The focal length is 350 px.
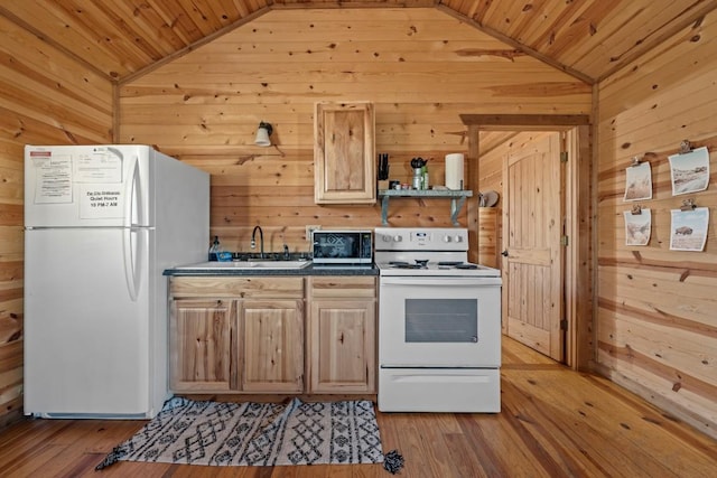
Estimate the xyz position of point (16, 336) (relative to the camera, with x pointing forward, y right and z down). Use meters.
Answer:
(2.11, -2.08, 0.59)

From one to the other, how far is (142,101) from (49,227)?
1.42 meters

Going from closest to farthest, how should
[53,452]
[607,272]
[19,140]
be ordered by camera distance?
[53,452]
[19,140]
[607,272]

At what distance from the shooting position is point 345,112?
2.65m

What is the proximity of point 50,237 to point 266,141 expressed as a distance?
1544 mm

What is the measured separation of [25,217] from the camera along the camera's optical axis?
2084mm

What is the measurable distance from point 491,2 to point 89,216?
125 inches

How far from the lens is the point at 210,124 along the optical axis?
2.99 meters

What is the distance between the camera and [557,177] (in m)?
3.10

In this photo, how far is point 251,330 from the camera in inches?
91.4

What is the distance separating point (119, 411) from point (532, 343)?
3422mm

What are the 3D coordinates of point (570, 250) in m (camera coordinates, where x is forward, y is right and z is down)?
(3.00, 1.83, 0.10)

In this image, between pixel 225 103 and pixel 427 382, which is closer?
pixel 427 382

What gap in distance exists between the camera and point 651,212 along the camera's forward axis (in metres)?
2.37

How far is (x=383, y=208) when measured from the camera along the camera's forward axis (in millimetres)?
2887

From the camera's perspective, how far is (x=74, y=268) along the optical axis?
2.08m

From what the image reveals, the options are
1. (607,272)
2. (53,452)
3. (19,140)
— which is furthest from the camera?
(607,272)

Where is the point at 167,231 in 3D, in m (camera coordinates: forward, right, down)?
(2.33, -1.28, -0.05)

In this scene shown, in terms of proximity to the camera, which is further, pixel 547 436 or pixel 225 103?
pixel 225 103

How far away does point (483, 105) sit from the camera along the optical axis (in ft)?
9.81

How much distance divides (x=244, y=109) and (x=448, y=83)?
5.78 ft

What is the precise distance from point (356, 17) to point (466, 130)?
52.8 inches
